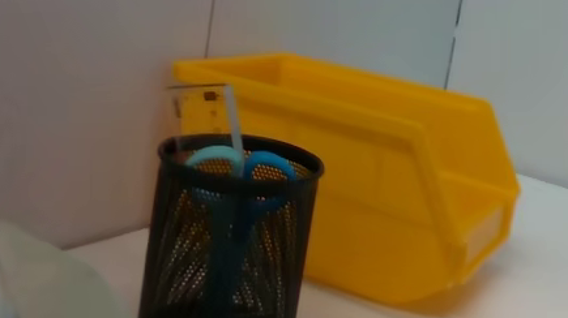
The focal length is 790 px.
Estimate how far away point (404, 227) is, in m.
0.478
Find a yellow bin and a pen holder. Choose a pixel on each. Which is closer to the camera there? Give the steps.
Yellow bin: at (371, 177), depth ≈ 48.3 cm
Pen holder: at (227, 263), depth ≈ 37.1 cm
Compare the depths: 37.1 < 48.3
Closer to the camera: pen holder
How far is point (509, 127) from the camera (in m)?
0.902
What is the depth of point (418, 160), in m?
0.466
